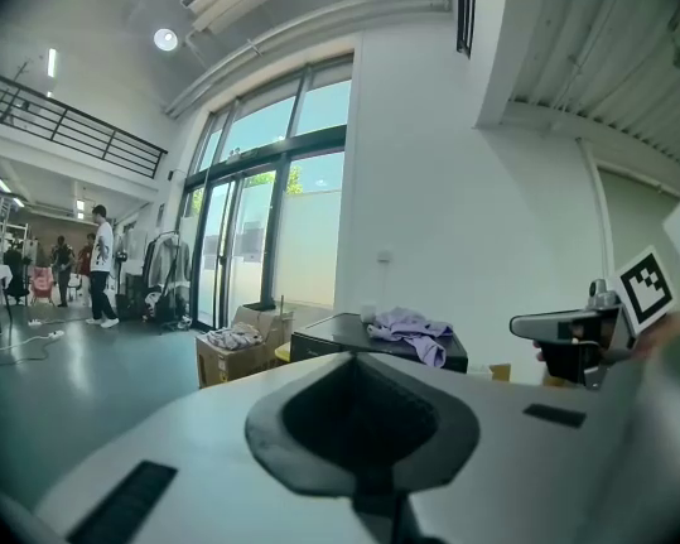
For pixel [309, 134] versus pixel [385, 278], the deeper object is pixel [309, 134].
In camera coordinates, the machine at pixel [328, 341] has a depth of 0.61 metres.
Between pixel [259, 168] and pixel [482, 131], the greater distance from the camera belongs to pixel [259, 168].
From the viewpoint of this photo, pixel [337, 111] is 1.98 metres away.
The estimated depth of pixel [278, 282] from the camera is 2.16 metres.
